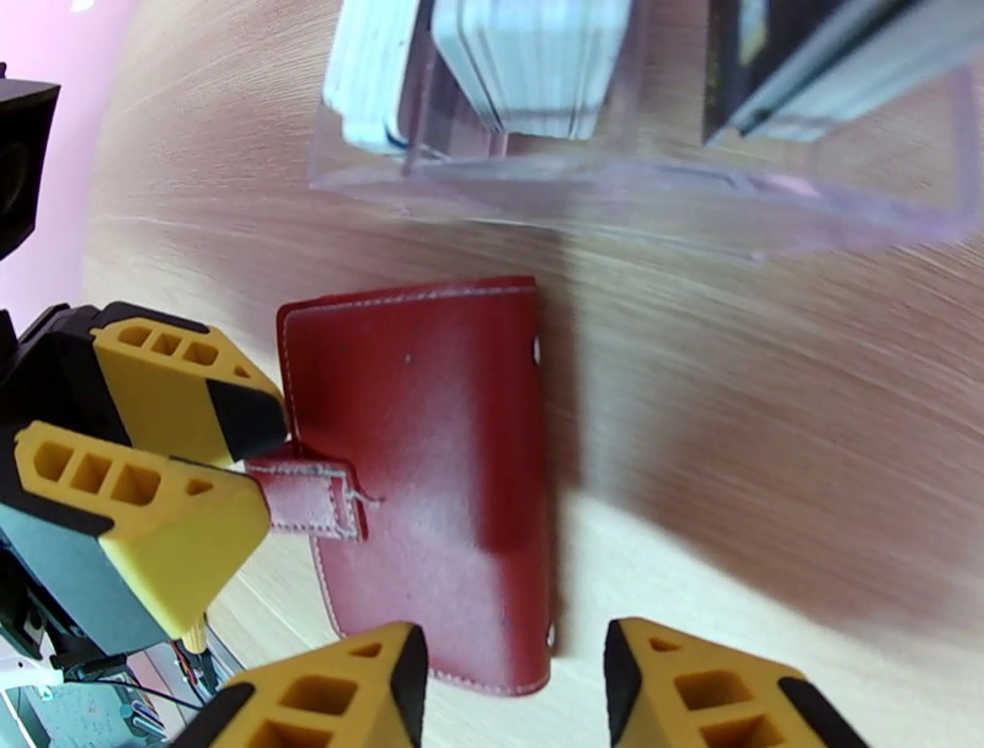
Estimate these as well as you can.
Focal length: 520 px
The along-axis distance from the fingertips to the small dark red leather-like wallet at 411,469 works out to 0.04 m.
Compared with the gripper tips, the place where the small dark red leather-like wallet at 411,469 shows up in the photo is higher.
